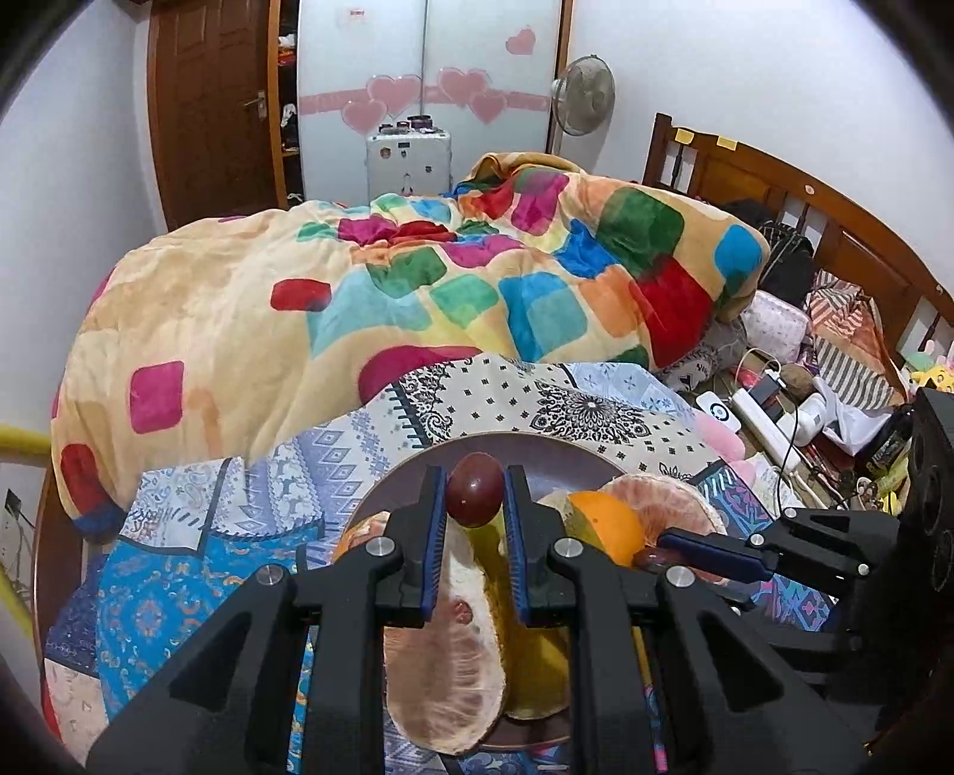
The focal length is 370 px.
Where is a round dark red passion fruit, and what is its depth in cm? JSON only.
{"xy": [475, 483], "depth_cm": 11.2}
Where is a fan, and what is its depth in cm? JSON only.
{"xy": [584, 92], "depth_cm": 117.8}
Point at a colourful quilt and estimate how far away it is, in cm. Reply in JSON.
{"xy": [226, 337], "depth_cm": 35.7}
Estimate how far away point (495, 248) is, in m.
0.574
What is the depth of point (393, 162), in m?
1.290
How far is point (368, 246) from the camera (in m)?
0.659
